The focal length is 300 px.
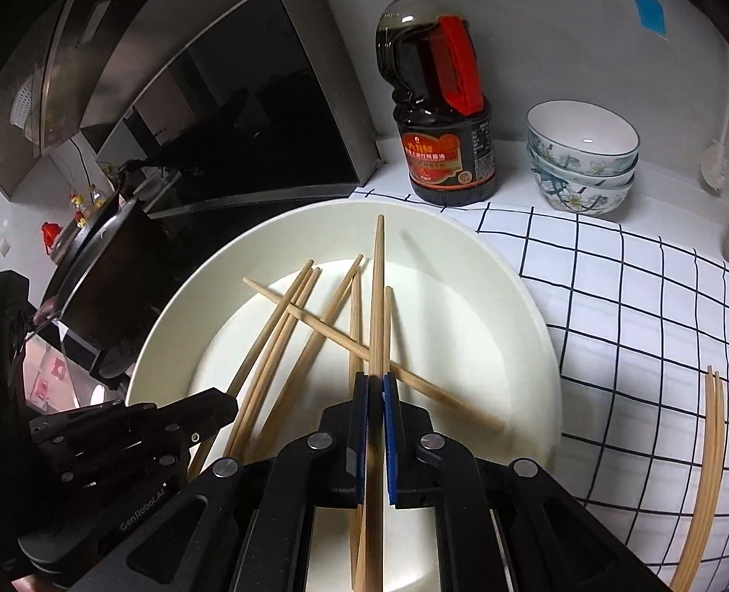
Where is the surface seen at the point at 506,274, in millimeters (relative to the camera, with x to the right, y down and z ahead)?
(71, -11, 138)

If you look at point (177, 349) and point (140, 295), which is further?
point (140, 295)

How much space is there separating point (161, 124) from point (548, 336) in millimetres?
638

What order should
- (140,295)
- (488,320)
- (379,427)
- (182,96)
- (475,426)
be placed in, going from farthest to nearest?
1. (182,96)
2. (140,295)
3. (488,320)
4. (475,426)
5. (379,427)

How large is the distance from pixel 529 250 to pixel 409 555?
0.804ft

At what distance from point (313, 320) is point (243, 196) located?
372 mm

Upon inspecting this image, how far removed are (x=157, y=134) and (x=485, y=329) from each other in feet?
2.116

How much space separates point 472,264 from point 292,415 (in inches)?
6.03

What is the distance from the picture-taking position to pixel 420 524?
125 mm

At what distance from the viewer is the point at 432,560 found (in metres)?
0.110

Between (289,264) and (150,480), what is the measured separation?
21.3cm

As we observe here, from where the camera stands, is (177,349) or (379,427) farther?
(177,349)

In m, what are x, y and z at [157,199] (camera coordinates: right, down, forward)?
(-0.753, -0.362, 0.853)

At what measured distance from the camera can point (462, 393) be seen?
0.164 m

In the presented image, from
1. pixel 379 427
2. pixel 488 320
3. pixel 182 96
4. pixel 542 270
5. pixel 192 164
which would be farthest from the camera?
pixel 192 164

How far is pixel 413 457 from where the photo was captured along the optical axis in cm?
7.3

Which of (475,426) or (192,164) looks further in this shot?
(192,164)

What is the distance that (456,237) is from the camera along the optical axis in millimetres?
171

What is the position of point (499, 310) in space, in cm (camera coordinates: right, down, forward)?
(7.6, 0.8, 15.8)

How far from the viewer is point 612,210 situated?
8.66 inches

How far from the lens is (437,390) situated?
16.6 centimetres

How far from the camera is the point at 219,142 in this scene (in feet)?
1.287

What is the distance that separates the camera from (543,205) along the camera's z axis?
263 mm
